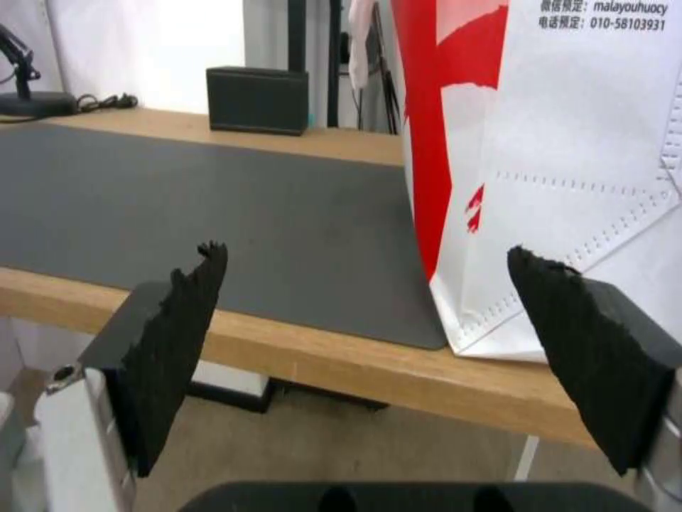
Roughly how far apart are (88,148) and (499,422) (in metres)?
0.72

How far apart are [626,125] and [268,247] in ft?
0.97

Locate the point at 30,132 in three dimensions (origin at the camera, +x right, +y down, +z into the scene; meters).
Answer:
(-0.610, -0.180, 0.676)

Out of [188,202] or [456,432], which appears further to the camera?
[456,432]

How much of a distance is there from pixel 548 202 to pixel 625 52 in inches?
2.59

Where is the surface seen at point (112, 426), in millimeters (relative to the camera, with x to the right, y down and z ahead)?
(-51, 29, 77)

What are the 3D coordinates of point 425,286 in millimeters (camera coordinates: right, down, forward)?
(75, 21, 311)

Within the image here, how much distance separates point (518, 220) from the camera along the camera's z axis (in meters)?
0.21

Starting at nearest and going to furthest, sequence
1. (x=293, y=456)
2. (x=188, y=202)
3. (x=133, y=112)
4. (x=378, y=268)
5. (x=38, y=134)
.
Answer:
1. (x=378, y=268)
2. (x=188, y=202)
3. (x=38, y=134)
4. (x=133, y=112)
5. (x=293, y=456)

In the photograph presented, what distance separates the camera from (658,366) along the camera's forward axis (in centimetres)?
7.5

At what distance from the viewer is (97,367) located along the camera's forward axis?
3.03 inches

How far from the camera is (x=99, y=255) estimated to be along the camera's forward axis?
0.34 metres

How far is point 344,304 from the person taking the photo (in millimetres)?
290

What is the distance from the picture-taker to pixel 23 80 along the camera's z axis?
0.80 metres

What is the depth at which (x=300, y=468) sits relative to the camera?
112.3cm

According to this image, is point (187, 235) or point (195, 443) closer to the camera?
point (187, 235)

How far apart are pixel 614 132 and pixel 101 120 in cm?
95.6

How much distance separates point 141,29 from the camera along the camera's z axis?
89.7 centimetres

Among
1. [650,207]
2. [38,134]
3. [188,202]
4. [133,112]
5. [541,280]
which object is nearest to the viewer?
[541,280]

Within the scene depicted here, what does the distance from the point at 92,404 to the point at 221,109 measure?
2.500 feet

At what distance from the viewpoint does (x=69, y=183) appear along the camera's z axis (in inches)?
18.90

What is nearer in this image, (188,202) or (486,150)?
(486,150)

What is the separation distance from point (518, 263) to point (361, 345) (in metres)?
0.15
